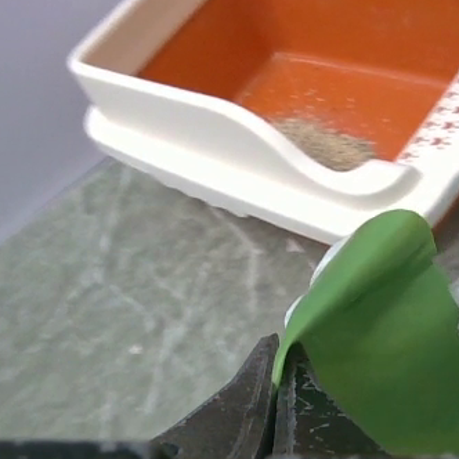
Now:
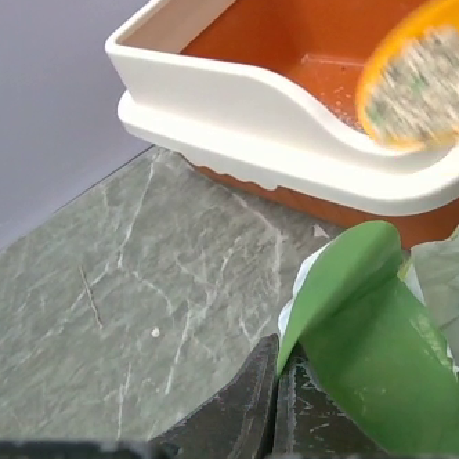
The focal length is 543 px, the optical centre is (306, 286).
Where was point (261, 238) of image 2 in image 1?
[236, 252]
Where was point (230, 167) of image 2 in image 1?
[200, 192]
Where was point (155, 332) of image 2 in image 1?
[134, 349]
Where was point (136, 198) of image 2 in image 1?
[110, 206]
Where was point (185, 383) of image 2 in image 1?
[167, 401]
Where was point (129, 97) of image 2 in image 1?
[94, 111]
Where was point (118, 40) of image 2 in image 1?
[81, 58]
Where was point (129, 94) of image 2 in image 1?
[94, 109]
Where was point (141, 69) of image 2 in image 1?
[106, 90]
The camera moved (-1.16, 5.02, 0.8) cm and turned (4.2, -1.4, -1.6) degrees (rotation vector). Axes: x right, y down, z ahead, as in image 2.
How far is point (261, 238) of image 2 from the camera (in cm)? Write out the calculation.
In image 1: (236, 252)
Lens distortion: small
Without the rotation = (236, 252) rotated by (-4.2, 1.4, 1.6) degrees = (250, 290)
Disparity in y = 290 − 238 = 52 px
Pixels from centre = 290 − 286 = 4 px
Depth = (focal length × move down − pixels from centre × move ahead) ÷ disparity = (543 × 5.02 − 4 × 0.8) ÷ 52 = (2725.86 − 3.2) ÷ 52 = 2722.66 ÷ 52 = 52.4 cm
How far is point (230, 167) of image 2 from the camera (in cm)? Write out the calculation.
In image 1: (200, 192)
Lens distortion: small
Without the rotation = (200, 192) rotated by (-4.2, 1.4, 1.6) degrees = (217, 230)
Disparity in y = 230 − 167 = 63 px
Pixels from centre = 230 − 286 = -56 px
Depth = (focal length × move down − pixels from centre × move ahead) ÷ disparity = (543 × 5.02 − (-56) × 0.8) ÷ 63 = (2725.86 − (-44.8)) ÷ 63 = 2770.66 ÷ 63 = 44.0 cm
